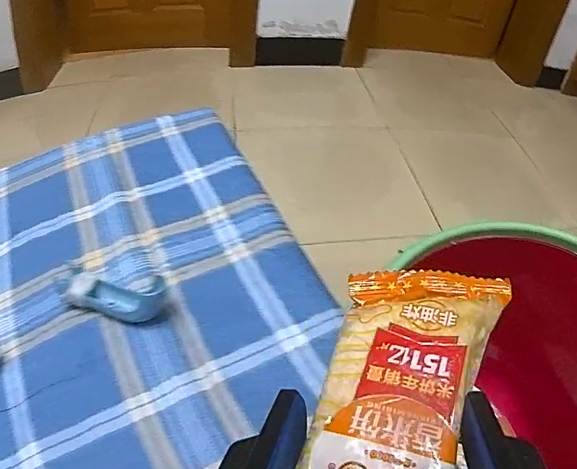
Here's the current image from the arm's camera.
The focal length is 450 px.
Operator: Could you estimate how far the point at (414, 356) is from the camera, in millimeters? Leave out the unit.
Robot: 109
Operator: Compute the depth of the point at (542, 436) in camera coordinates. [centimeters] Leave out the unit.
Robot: 38.7
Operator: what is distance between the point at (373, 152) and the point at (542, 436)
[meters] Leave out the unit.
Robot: 1.057
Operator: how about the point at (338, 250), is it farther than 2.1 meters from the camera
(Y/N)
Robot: N
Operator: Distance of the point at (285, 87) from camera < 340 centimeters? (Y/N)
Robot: Y
